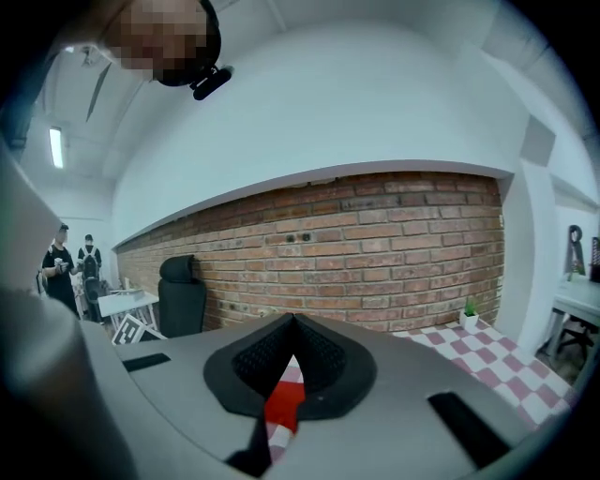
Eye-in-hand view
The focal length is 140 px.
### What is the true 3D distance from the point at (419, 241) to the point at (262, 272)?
70.8 centimeters

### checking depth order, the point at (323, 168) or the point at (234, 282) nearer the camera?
The point at (323, 168) is closer to the camera.

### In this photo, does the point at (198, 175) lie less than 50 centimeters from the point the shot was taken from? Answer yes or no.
no

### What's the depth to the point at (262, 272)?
It's about 67.4 centimeters away.

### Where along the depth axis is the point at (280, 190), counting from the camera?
The depth is 63.5 centimeters.

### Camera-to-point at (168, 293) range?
Looks like 74.2 centimeters.

